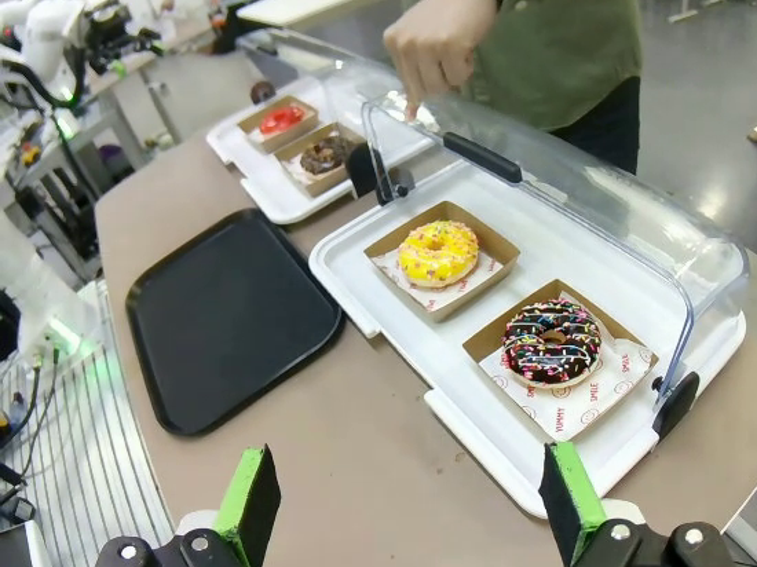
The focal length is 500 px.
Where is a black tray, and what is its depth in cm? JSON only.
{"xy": [230, 313], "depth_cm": 62.7}
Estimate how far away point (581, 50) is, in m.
0.625
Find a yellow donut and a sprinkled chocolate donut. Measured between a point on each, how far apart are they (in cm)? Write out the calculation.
Yellow donut: pixel (438, 253), depth ≈ 54.2 cm
Sprinkled chocolate donut: pixel (552, 340), depth ≈ 45.6 cm
Difference across the image ≈ 13.7 cm
Depth difference = 54.2 - 45.6 = 8.6 cm
Total distance = √(difference across the image² + depth difference²) = √(13.7² + 8.6²) = 16.2 cm
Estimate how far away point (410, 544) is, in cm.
41.9
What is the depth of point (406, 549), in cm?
41.7
